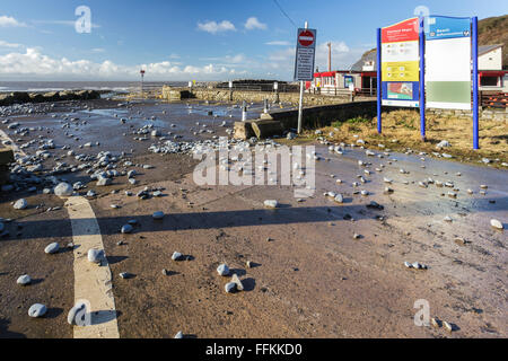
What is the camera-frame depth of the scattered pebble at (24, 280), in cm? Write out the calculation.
Edges: (16, 279), (31, 279)
Actual size across the line of sight ≈ 14.4 cm
Size in pixels = 31 - 16 = 15 px
Focal length ≈ 300 px
Distance from the camera = focal length * actual size / size in pixels = 300 * 14.4 / 15 = 288.0 cm
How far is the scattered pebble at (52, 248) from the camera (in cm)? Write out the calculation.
Edges: (44, 251), (59, 245)
Actual size across the line of sight ≈ 19.3 cm
Size in pixels = sqrt((59 - 44)^2 + (251 - 245)^2) = 16 px
Distance from the camera = focal length * actual size / size in pixels = 300 * 19.3 / 16 = 361.9 cm
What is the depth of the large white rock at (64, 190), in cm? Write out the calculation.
Edges: (53, 189), (73, 189)
Actual size across the line of sight ≈ 35.0 cm
Size in pixels = 73 - 53 = 20 px
Distance from the camera = focal length * actual size / size in pixels = 300 * 35.0 / 20 = 525.0 cm
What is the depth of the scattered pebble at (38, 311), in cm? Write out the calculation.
Edges: (28, 310), (47, 310)
Actual size across the line of sight ≈ 16.0 cm
Size in pixels = 47 - 28 = 19 px
Distance from the camera = focal length * actual size / size in pixels = 300 * 16.0 / 19 = 252.6 cm
